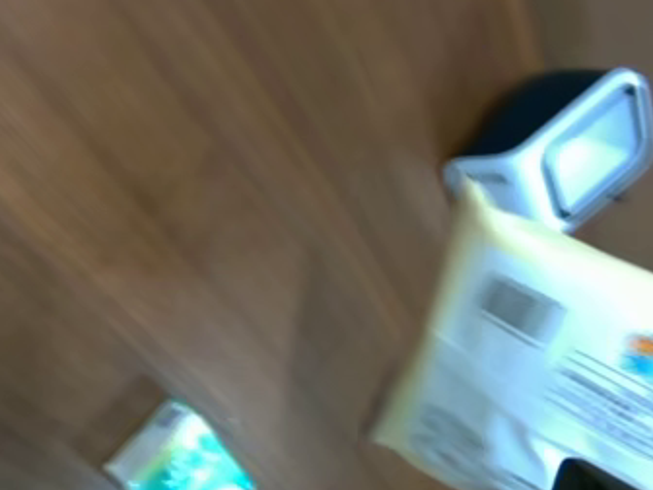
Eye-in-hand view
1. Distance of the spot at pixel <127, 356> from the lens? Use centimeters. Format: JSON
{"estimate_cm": 30.9}
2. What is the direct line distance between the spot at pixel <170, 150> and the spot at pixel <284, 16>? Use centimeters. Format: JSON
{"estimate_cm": 10.1}
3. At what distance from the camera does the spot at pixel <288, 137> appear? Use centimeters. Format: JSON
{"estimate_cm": 36.2}
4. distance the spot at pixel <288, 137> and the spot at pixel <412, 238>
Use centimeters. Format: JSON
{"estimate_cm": 14.1}
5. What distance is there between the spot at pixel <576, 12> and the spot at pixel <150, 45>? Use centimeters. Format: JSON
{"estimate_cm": 34.9}
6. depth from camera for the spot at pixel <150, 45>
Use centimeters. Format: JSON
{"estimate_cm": 29.0}
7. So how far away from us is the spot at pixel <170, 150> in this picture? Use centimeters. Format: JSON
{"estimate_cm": 30.7}
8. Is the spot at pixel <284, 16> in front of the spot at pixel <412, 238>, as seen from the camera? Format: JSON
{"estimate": true}
